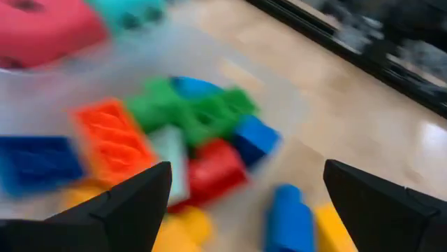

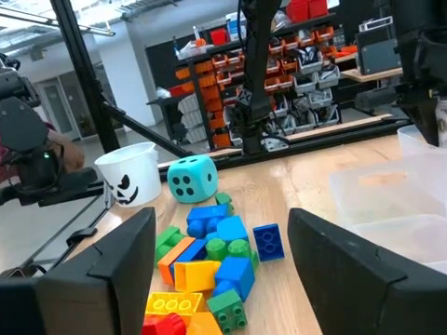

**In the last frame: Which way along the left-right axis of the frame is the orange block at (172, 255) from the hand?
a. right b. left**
b

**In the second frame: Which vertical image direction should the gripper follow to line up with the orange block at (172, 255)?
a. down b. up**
a

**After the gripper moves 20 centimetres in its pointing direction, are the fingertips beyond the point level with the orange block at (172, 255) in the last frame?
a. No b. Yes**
a

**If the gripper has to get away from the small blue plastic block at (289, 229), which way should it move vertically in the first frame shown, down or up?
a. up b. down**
a

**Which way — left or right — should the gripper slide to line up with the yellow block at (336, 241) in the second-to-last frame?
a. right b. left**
a

